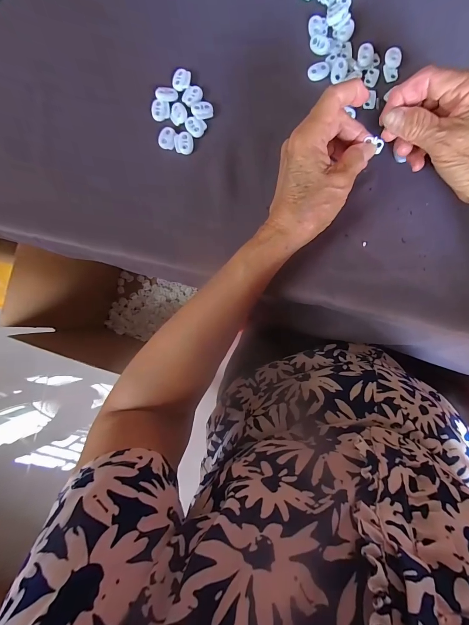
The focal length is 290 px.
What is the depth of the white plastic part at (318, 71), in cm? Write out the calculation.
Endpoints: (307, 71), (329, 71)
Physical span ≈ 2.3 cm
Apparent span = 329 - 307 = 22 px
Distance = focal length · physical span / apparent span = 290 · 2.3 / 22 = 30.3 cm
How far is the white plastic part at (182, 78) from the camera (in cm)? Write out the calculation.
Endpoints: (181, 68), (181, 91)
Physical span ≈ 2.5 cm
Apparent span = 91 - 68 = 23 px
Distance = focal length · physical span / apparent span = 290 · 2.5 / 23 = 31.5 cm
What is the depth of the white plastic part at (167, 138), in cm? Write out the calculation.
Endpoints: (167, 126), (167, 150)
Physical span ≈ 2.5 cm
Apparent span = 150 - 126 = 24 px
Distance = focal length · physical span / apparent span = 290 · 2.5 / 24 = 30.2 cm
